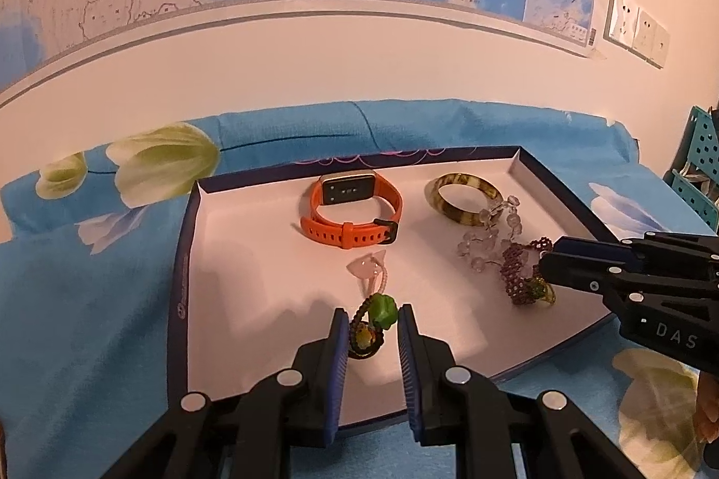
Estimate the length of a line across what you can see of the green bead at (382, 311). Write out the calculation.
Actual size ≈ 1.3 cm
Edge pixels: (380, 327), (386, 295)
Apparent size = sqrt((386 - 380)^2 + (327 - 295)^2) = 33 px
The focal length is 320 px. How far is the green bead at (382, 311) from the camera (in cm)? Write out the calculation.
Depth = focal length * actual size / apparent size = 320 * 1.3 / 33 = 12.6 cm
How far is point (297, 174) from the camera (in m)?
0.24
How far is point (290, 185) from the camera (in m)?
0.24
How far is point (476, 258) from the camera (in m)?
0.21
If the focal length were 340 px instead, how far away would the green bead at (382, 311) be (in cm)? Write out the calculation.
Depth = focal length * actual size / apparent size = 340 * 1.3 / 33 = 13.4 cm
